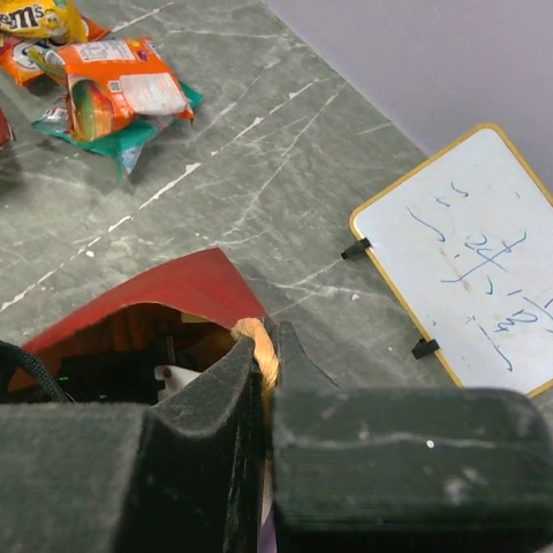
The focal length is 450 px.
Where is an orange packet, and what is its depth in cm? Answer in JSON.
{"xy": [119, 80], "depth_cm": 49.7}
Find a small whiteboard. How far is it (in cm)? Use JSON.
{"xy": [478, 252], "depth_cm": 53.5}
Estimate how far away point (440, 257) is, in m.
0.543
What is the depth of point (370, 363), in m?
0.544
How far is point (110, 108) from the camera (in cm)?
48.5
